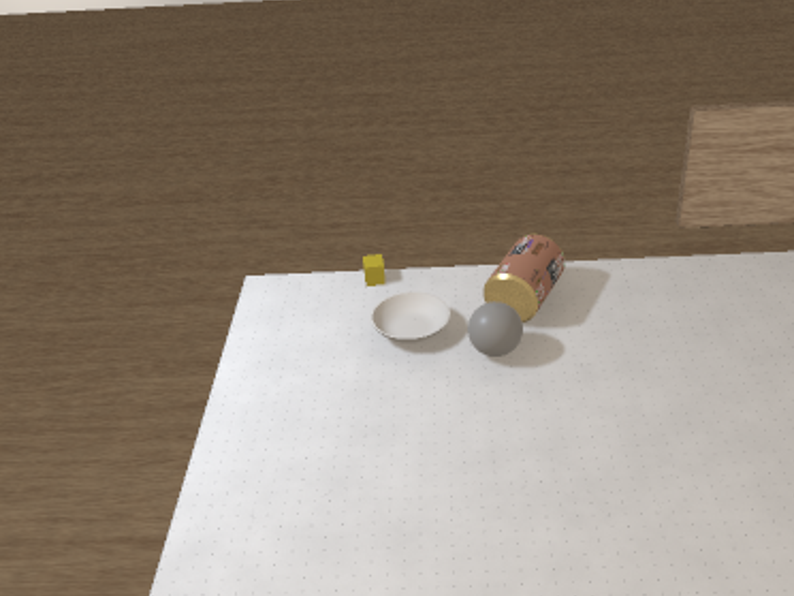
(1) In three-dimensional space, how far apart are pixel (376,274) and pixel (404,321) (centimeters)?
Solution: 10.1
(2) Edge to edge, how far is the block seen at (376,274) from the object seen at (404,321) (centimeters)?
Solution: 6.2
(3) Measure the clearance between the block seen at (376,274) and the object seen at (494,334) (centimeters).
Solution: 17.8
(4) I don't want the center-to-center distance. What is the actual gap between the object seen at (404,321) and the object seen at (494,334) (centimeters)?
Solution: 3.2
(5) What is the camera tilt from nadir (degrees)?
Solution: 55
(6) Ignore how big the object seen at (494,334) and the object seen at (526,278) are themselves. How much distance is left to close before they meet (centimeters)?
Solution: 2.4
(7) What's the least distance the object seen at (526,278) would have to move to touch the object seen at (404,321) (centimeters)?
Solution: 4.7
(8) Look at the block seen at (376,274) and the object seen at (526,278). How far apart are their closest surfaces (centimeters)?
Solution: 15.4
